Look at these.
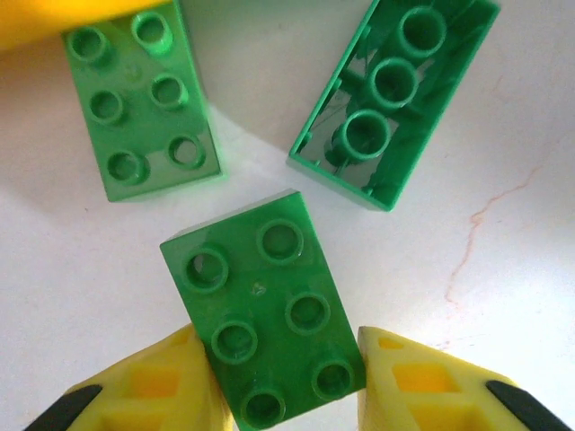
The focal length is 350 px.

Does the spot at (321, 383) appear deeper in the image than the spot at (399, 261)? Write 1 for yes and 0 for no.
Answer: 0
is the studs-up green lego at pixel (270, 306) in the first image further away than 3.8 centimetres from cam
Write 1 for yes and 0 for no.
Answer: 1
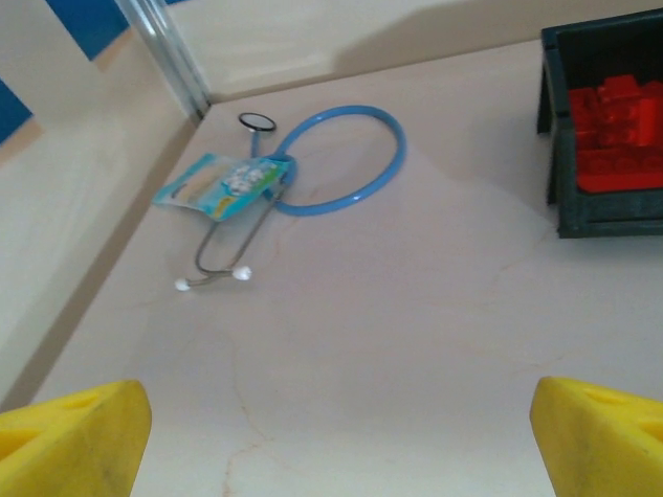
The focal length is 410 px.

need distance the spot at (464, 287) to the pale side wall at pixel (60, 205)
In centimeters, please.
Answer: Approximately 39.8 centimetres.
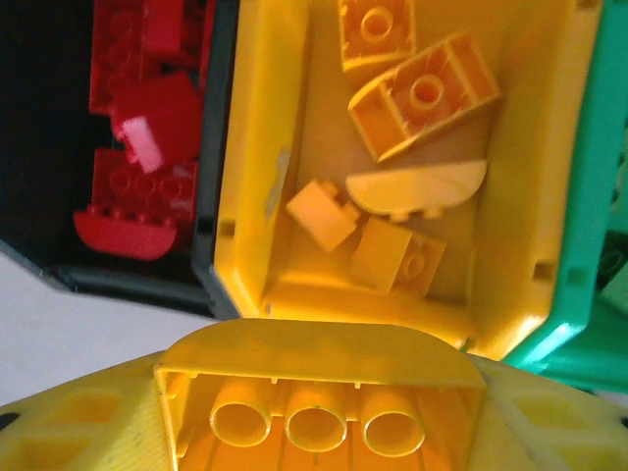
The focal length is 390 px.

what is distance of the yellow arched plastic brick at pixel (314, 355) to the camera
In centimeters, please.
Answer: Approximately 7.4 centimetres.
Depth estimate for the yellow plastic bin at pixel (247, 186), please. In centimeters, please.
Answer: Approximately 14.7 centimetres.
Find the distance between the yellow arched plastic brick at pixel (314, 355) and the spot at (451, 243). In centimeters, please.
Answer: Approximately 15.1 centimetres.
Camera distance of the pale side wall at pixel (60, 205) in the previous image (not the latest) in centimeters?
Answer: Approximately 41.7 centimetres.
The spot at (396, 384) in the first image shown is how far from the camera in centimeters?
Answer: Approximately 6.5 centimetres.
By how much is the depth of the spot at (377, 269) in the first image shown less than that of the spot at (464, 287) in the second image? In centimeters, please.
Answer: 16.8 centimetres.
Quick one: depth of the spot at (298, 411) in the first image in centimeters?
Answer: Approximately 7.7 centimetres.
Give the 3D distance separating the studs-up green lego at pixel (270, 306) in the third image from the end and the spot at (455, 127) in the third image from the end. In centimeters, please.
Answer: Approximately 8.8 centimetres.
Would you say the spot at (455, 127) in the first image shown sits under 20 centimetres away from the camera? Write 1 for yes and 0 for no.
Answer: 1
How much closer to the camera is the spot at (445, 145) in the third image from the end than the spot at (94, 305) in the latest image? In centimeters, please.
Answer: 13.8 centimetres.
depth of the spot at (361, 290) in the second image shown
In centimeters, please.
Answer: Approximately 31.0 centimetres.
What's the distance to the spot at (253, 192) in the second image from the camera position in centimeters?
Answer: Approximately 37.8 centimetres.
